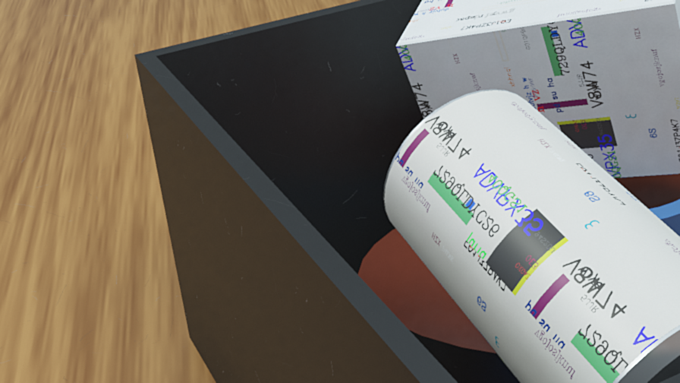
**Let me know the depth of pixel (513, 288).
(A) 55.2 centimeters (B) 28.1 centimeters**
(B)

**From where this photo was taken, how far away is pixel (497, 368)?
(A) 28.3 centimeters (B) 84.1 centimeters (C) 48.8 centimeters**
(C)

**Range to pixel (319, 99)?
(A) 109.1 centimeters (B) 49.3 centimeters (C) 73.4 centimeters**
(B)

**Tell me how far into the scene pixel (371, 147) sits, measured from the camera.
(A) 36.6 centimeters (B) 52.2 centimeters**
(B)

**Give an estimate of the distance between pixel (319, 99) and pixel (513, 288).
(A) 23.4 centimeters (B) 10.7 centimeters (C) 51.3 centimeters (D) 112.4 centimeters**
(A)

